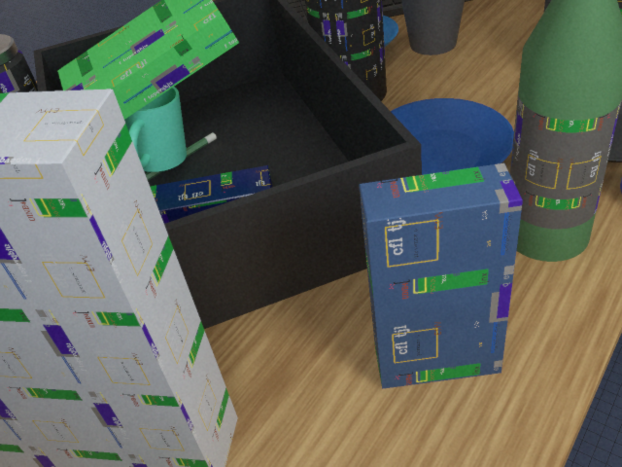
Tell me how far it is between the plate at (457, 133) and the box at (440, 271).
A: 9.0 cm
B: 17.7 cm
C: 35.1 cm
C
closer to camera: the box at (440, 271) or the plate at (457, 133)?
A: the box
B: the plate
A
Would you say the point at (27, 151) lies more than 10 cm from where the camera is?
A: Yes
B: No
A
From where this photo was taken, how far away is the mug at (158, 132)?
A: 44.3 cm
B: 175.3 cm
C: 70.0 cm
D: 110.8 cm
C
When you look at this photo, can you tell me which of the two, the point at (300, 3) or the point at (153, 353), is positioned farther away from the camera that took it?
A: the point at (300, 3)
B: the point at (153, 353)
A
